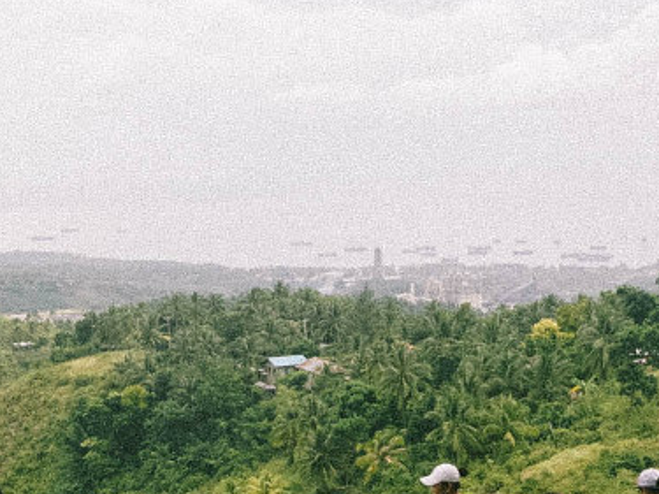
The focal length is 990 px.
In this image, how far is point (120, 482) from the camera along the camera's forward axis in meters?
50.7

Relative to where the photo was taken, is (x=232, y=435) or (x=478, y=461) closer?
(x=478, y=461)

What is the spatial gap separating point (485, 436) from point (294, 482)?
876 centimetres

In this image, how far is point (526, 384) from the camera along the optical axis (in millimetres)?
47364

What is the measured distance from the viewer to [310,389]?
53143mm

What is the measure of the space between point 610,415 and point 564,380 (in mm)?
5061

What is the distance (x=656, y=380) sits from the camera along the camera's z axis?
47374mm

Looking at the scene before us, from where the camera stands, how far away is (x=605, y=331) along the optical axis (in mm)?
54252

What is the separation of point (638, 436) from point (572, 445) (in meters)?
2.41

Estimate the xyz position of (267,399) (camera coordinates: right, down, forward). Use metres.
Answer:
(-3.38, 8.42, 54.01)

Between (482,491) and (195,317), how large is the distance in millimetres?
38041

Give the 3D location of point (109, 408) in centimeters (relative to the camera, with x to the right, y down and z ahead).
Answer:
(-1235, 910, 5440)

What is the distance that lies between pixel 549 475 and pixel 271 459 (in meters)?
15.6

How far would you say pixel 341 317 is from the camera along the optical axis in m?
68.5

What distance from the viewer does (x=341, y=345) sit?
62.8 m

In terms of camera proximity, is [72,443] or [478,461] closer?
[478,461]

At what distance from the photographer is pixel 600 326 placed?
5477 cm

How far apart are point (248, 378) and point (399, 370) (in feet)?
42.6

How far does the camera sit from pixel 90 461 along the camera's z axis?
52.8m

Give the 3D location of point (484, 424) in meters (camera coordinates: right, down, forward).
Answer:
(6.34, 7.48, 42.09)
